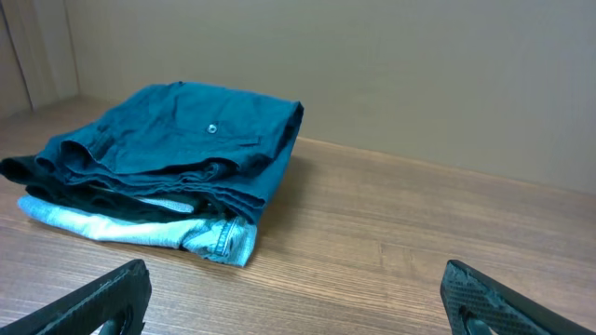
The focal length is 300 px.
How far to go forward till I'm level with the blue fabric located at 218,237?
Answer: 163 millimetres
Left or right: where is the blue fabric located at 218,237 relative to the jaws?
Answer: left
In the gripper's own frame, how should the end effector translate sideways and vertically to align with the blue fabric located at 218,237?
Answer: left: 77 millimetres; down: 118 millimetres
